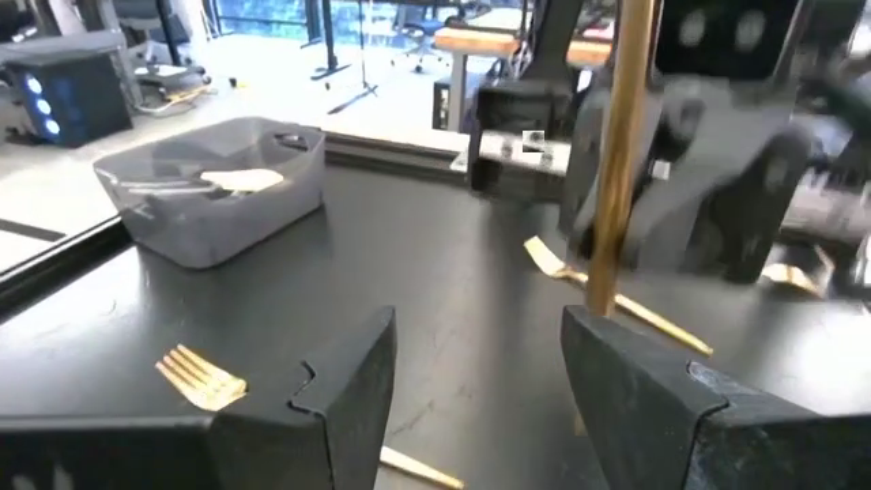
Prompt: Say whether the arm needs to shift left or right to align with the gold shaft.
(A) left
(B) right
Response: (B) right

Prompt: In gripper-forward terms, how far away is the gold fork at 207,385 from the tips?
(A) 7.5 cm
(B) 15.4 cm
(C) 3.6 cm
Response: (B) 15.4 cm

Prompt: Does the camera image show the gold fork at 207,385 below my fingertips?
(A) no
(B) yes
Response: (B) yes

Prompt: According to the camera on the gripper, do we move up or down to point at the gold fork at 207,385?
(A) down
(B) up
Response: (A) down

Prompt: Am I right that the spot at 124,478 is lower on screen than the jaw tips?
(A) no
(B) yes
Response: (B) yes

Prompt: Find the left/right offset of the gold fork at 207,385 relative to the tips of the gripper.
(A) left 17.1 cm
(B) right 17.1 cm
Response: (A) left 17.1 cm

